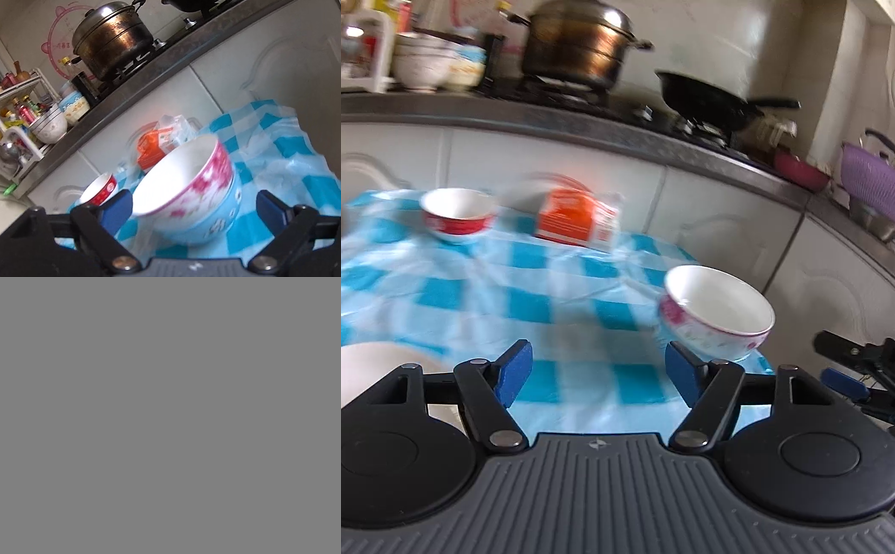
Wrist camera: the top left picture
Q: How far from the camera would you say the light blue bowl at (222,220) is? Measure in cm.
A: Approximately 21.7 cm.
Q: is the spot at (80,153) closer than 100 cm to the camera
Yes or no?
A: yes
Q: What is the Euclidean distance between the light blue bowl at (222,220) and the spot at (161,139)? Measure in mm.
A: Somewhere around 289 mm.
